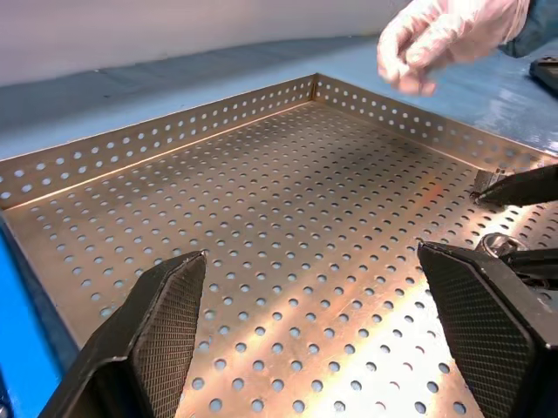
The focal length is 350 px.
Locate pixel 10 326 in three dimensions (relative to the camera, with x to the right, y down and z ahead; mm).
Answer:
(-107, 46, 135)

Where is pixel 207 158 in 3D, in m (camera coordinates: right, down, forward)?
(-0.076, -0.053, 0.357)

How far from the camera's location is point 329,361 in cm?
19.4

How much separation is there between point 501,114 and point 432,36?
1.154ft

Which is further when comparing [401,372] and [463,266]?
[401,372]

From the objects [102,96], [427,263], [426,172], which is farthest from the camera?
[102,96]

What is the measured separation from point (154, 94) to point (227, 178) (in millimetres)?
239

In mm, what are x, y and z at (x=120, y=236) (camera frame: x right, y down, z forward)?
(-121, 20, 260)

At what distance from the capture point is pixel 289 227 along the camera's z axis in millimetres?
281

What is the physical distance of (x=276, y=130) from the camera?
41.8 cm

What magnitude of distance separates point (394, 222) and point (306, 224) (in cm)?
7.6

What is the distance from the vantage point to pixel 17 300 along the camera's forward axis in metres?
0.145

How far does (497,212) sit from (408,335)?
17.6 centimetres

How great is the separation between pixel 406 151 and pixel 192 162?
241 mm

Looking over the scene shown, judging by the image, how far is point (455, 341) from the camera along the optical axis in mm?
86

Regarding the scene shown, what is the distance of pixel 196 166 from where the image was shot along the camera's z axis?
1.127 ft

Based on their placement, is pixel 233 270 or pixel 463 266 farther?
pixel 233 270

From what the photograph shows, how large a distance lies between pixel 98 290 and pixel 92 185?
12.6cm

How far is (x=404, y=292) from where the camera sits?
236mm

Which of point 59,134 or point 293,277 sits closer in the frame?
point 293,277

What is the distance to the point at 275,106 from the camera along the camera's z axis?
1.483ft

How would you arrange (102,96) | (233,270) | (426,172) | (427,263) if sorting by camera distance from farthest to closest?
(102,96) → (426,172) → (233,270) → (427,263)

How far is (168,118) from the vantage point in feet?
1.134
